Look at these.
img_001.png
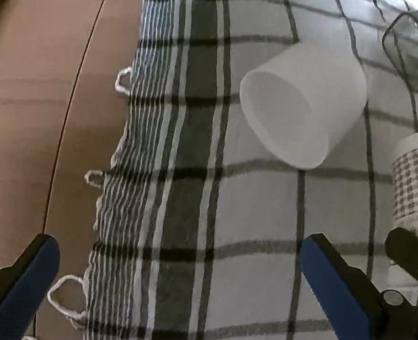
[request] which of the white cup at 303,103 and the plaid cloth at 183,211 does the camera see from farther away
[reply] the plaid cloth
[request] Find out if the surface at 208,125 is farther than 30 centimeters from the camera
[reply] no
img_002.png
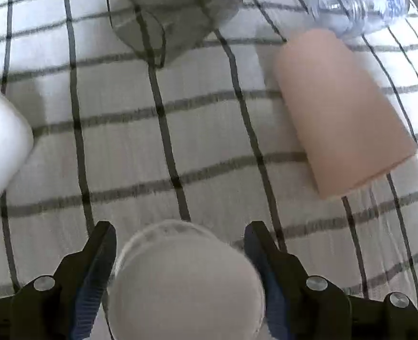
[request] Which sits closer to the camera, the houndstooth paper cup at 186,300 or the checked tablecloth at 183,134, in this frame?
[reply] the houndstooth paper cup
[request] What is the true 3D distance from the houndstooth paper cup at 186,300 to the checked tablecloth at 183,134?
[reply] 13.6 centimeters
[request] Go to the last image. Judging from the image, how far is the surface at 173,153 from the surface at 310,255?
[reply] 12.1 centimeters
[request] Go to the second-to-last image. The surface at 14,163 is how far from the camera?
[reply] 19.1 centimeters
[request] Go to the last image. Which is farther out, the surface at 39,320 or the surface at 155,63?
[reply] the surface at 155,63
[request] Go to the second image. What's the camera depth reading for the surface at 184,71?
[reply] 21.8 centimeters
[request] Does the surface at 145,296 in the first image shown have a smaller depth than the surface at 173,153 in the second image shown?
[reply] yes
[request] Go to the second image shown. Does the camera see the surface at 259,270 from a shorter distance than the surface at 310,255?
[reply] yes
